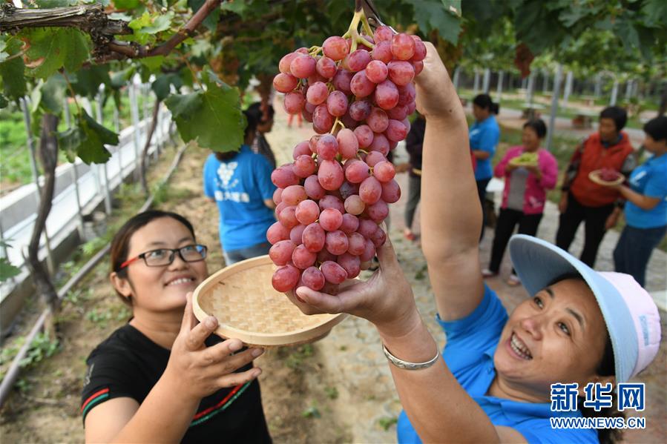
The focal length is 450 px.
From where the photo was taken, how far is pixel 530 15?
2338 mm

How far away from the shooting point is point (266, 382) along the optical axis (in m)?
3.70

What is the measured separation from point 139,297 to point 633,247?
4366 mm

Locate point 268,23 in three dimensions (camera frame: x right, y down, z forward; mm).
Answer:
(-329, -1013, 2307)

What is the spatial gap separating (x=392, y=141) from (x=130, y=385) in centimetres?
116

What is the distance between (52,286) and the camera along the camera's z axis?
4145 mm

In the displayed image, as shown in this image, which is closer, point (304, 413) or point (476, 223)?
point (476, 223)

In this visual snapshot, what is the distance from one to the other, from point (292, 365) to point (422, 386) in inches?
122

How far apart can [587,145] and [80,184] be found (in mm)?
7289

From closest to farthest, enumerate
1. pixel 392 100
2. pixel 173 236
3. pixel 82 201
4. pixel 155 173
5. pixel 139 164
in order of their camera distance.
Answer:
pixel 392 100
pixel 173 236
pixel 82 201
pixel 139 164
pixel 155 173

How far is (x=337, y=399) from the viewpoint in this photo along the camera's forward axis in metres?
3.55

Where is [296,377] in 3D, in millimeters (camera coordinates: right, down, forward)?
(-309, 1299, 3773)

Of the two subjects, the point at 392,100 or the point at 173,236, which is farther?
the point at 173,236

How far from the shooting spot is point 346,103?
0.88 meters

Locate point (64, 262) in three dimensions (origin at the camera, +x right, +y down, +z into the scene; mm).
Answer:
(-3336, 496, 5605)

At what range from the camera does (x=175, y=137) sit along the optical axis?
13.9 m

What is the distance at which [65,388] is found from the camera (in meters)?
3.57

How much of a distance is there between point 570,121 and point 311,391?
2021cm

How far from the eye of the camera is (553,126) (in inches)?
389

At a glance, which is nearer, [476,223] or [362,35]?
[362,35]

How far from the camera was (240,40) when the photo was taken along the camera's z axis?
93.9 inches

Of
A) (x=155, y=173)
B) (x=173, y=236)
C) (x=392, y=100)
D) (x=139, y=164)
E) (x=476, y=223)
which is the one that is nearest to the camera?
(x=392, y=100)

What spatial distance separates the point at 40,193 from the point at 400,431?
152 inches
